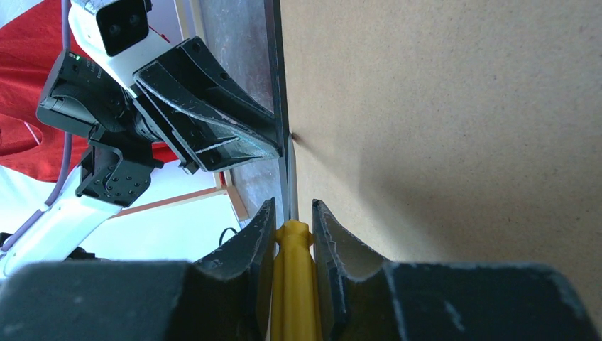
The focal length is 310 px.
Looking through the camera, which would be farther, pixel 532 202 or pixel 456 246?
pixel 456 246

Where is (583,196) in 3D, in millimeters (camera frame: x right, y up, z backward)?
(60, -5, -64)

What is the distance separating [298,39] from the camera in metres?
0.172

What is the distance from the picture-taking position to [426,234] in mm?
113

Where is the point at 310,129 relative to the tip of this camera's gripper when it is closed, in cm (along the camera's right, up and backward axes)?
(0.8, 4.2, -3.8)

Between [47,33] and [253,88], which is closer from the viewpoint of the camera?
[253,88]

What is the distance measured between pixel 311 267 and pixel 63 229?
1.272ft

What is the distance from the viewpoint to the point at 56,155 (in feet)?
2.014

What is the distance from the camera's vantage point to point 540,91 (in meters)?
0.066

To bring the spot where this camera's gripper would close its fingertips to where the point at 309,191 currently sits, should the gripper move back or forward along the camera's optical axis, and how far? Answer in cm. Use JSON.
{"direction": "forward", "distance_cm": 6.8}

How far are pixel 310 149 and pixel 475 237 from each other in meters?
0.117

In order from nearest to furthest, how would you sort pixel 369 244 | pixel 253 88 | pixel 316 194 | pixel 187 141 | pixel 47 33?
pixel 369 244, pixel 316 194, pixel 187 141, pixel 253 88, pixel 47 33

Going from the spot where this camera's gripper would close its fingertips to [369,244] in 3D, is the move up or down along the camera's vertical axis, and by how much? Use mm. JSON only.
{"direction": "down", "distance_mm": 20}

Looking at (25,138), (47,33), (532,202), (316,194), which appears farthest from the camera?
(25,138)

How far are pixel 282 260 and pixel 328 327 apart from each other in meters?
0.038

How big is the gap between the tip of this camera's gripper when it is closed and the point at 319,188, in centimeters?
5.2

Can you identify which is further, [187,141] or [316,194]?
[187,141]

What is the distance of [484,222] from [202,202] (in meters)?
0.912

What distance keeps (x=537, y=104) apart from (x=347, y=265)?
0.056m

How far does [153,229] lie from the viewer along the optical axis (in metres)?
0.901

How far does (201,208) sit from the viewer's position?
0.938 meters

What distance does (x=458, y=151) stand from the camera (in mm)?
91

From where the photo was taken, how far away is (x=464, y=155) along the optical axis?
0.089m

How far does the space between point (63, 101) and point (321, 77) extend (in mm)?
249

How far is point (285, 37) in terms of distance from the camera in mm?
188

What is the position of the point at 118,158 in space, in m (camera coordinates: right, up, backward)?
(-0.196, 0.015, -0.330)

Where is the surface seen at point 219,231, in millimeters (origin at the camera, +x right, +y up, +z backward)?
(-263, -195, -1005)
